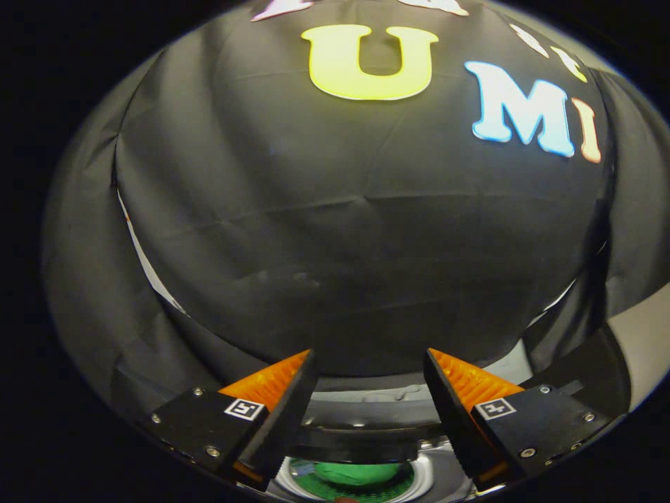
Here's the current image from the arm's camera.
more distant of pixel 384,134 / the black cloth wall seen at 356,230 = the black cloth wall seen at 356,230
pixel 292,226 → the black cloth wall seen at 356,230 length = 161 millimeters
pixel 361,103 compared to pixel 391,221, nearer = pixel 361,103
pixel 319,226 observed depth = 553 millimeters
